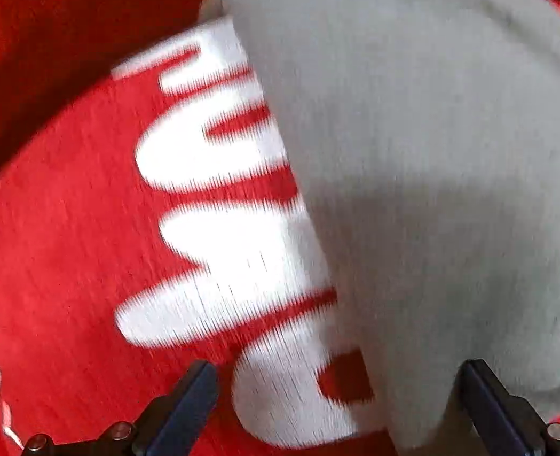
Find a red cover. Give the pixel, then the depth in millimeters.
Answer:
[69,281], 167 millimeters

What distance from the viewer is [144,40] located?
0.686 feet

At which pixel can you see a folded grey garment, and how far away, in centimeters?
(443, 175), 12.4 centimeters

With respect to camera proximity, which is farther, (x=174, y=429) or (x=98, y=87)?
(x=98, y=87)

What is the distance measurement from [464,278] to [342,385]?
7.0cm

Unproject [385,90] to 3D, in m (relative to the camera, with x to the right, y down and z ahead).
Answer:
(0.044, -0.063, 0.134)

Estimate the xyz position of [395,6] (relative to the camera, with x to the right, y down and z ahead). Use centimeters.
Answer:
(5.7, -12.8, 14.8)

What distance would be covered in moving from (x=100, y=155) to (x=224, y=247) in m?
0.115

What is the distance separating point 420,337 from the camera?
11.2 cm

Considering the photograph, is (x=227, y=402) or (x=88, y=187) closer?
(x=227, y=402)

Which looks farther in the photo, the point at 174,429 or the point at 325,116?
the point at 325,116

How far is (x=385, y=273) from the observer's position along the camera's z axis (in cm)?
12.2

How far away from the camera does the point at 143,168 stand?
17.9 cm

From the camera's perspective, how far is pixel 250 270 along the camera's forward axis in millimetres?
149

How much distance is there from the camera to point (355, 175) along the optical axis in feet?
0.435

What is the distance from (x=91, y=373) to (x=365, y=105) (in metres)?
0.195

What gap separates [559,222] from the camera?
11.4 centimetres

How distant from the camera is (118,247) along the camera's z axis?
166mm

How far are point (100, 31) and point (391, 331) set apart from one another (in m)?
0.256
